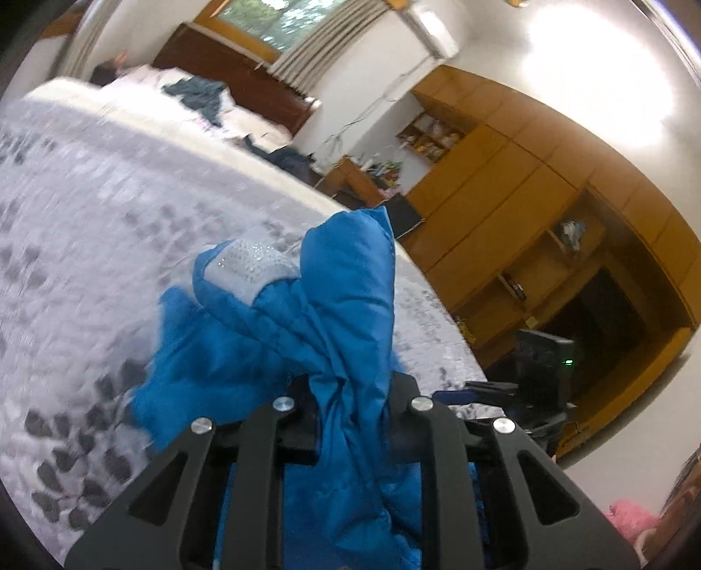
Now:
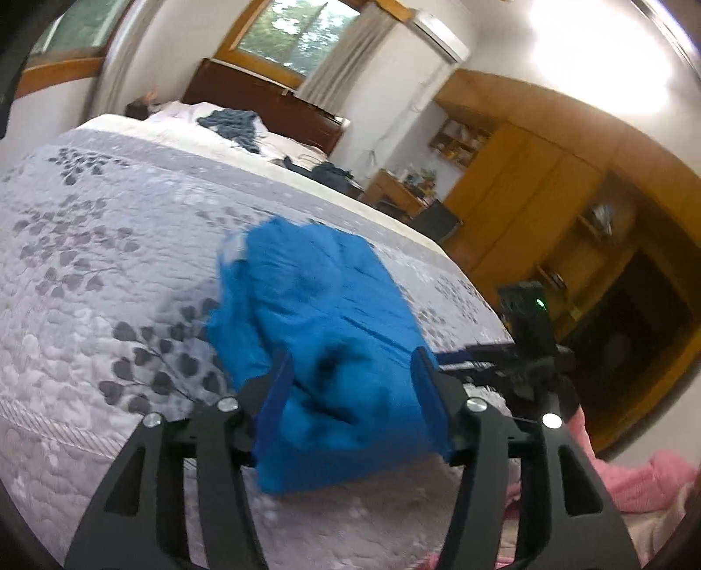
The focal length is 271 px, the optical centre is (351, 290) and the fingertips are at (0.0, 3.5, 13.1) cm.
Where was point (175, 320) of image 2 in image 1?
[92, 401]
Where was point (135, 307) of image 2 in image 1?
[44, 383]
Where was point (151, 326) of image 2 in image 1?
[65, 413]
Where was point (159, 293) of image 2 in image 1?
[69, 357]
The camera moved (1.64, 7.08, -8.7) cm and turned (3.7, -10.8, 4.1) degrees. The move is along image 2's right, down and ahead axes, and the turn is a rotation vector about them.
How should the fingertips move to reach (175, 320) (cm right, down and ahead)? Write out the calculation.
Same point in image 1: (92, 401)
Lens distortion: too large to triangulate
Depth by eye ≈ 22.7 cm
Right of the camera ≈ -17.5 cm
Down from the camera ≈ 3.0 cm
From the fingertips = (right, down, depth) - fingertips = (-17.5, 3.0, 22.7) - (0.0, 3.5, 13.1) = (-17.5, -0.5, 9.6) cm
If I closed now, would that point be between the fingertips? no
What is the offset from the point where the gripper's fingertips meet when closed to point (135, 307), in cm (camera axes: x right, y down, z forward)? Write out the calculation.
Same point in image 1: (44, 383)
Lens distortion: too large to triangulate
Depth by eye ≈ 19.8 cm
Right of the camera ≈ -20.7 cm
Down from the camera ≈ 1.6 cm
From the fingertips = (right, down, depth) - fingertips = (-20.7, 1.6, 19.8) - (0.0, 3.5, 13.1) = (-20.7, -1.9, 6.7) cm
If I closed now, would that point be between the fingertips? no
